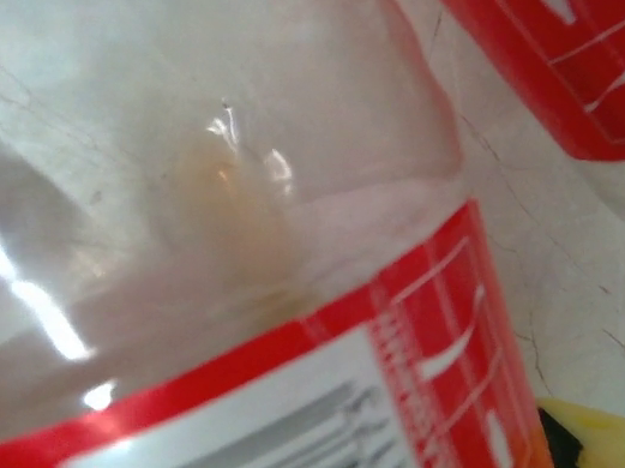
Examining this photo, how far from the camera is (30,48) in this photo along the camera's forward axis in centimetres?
8.2

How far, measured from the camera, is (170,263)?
92 mm

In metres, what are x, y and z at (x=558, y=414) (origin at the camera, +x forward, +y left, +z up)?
(0.078, -0.042, -0.031)

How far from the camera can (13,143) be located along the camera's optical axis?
8.6 centimetres

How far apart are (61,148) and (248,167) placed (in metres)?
0.034

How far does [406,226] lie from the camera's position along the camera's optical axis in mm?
89

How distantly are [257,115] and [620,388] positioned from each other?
93 mm

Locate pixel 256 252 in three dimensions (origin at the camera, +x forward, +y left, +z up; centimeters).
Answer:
(9.1, 1.1, -0.4)

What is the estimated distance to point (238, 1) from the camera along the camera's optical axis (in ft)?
0.270

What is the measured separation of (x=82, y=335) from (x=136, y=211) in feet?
0.086

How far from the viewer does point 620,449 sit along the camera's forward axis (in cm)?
6.6

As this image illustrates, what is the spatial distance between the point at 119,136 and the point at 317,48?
3.9cm

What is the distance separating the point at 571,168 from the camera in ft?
0.283

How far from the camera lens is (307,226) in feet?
0.298
